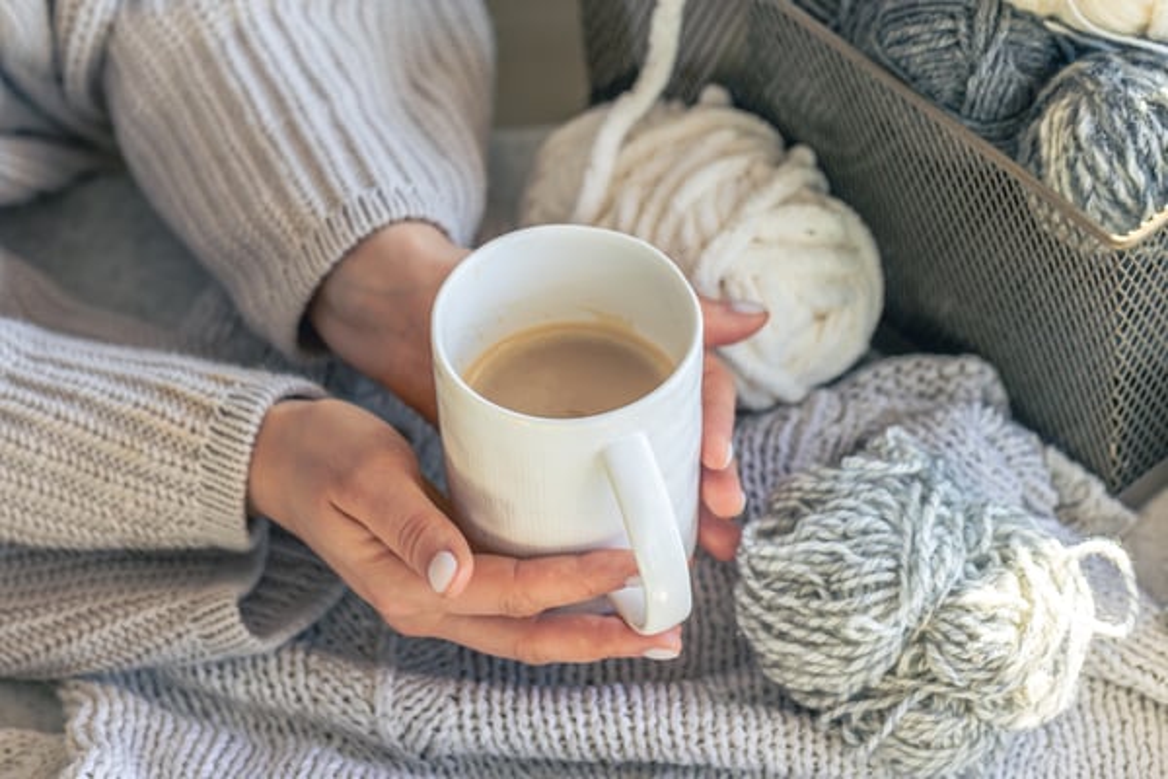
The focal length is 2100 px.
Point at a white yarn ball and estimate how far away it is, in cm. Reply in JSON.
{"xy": [730, 232], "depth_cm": 74.2}
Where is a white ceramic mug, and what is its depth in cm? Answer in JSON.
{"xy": [577, 454], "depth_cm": 58.5}
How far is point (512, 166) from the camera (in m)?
0.888
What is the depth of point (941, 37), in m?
0.703
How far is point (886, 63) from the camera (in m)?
0.727
